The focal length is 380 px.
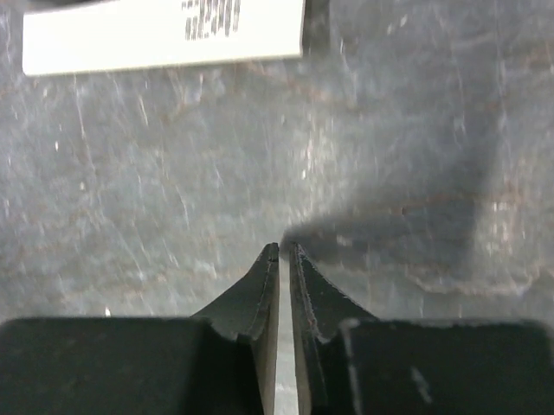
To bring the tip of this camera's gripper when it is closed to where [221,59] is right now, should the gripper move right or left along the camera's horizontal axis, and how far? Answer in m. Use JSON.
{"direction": "left", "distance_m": 0.024}

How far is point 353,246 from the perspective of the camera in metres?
0.14

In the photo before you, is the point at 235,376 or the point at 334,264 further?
the point at 334,264

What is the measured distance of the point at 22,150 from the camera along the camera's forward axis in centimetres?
21.5

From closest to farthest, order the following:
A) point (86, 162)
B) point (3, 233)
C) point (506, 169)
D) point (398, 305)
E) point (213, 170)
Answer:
point (506, 169), point (398, 305), point (213, 170), point (86, 162), point (3, 233)

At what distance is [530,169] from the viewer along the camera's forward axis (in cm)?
11.2

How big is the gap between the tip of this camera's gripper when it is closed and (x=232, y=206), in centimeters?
3.1

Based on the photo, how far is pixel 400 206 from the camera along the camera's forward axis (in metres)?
0.13

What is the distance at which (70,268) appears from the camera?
8.69 inches

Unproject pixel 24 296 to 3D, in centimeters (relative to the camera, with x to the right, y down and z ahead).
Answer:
(-16.5, 5.9, 24.8)

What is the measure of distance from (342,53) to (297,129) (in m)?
0.03

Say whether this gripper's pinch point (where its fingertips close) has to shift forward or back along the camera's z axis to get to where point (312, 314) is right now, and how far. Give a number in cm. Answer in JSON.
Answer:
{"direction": "back", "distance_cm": 7.1}

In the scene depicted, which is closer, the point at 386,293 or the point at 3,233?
the point at 386,293

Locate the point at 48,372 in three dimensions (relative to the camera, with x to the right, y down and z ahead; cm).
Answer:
(-1.9, 1.4, 3.2)

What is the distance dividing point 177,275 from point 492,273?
0.14 metres

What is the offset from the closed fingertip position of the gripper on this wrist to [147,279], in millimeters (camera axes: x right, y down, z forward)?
(-70, 20, 46)

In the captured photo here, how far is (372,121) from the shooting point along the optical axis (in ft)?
0.42

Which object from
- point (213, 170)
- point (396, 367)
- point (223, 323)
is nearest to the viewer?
point (396, 367)

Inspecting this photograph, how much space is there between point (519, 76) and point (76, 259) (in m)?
0.23

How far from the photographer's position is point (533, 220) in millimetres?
115

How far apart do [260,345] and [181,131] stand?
123 mm

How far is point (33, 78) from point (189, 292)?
0.14 m

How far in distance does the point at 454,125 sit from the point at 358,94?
33 millimetres

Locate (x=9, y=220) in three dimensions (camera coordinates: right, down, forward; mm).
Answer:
(-166, 8, 236)

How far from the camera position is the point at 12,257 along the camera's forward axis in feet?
0.80

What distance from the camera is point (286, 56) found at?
137 mm
